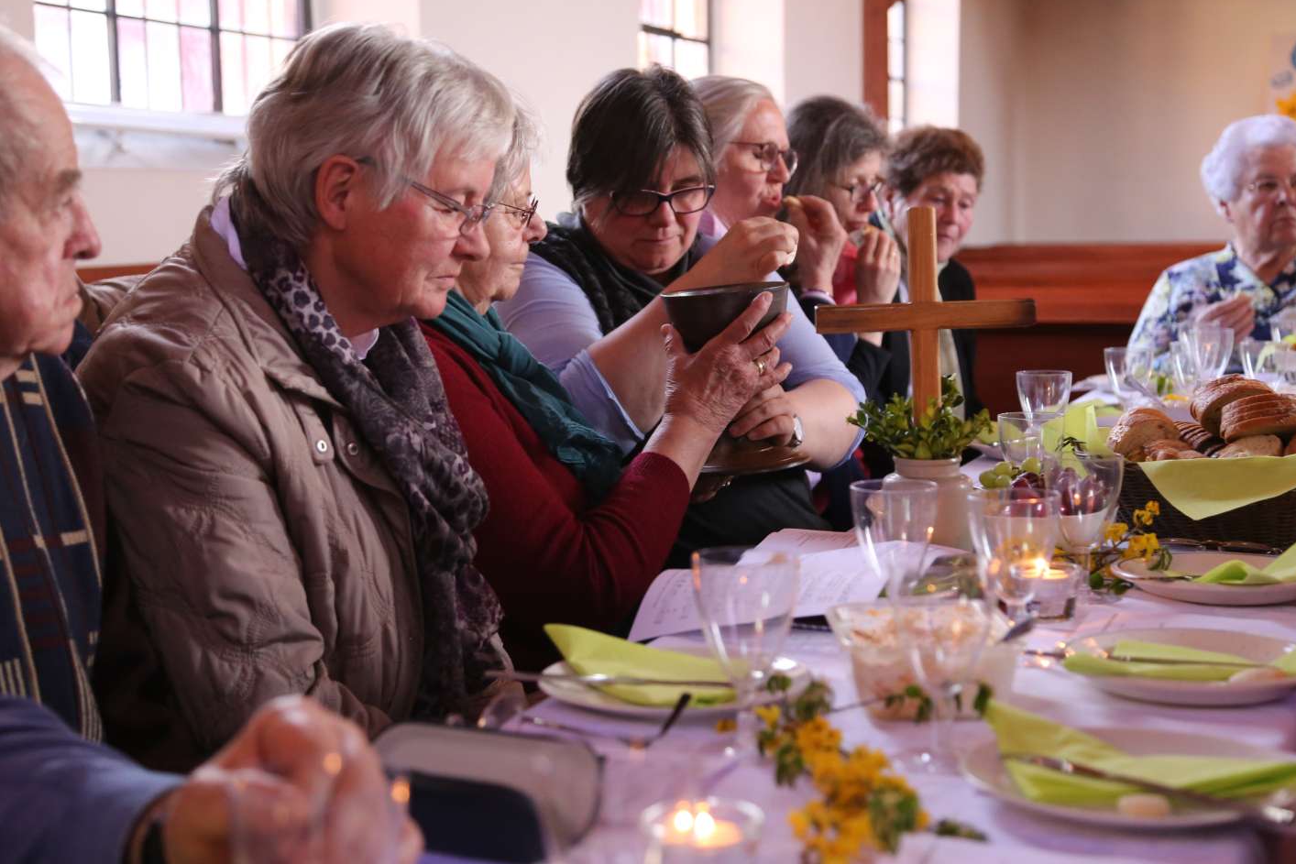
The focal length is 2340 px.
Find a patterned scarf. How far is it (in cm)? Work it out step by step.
Pixel: (411, 459)
Edges: (255, 188), (486, 682)
Apparent size = √((486 - 255)² + (682 - 188)²) = 545 px
Real size ≈ 49.1 cm
Depth = focal length × real size / apparent size = 2340 × 49.1 / 545 = 210.8 cm
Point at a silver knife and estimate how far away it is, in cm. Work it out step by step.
Pixel: (1165, 790)
Edges: (1007, 754), (1292, 820)
Apparent size = √((1292 - 1007)² + (820 - 754)²) = 293 px
Real size ≈ 18.1 cm
Depth = focal length × real size / apparent size = 2340 × 18.1 / 293 = 144.6 cm
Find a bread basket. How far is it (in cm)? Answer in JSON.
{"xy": [1243, 519], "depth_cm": 222.1}
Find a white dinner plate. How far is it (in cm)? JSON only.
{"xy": [1125, 743], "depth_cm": 157.2}
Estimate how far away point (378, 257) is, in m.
2.111
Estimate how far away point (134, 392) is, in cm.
192.7
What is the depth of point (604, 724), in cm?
167.7
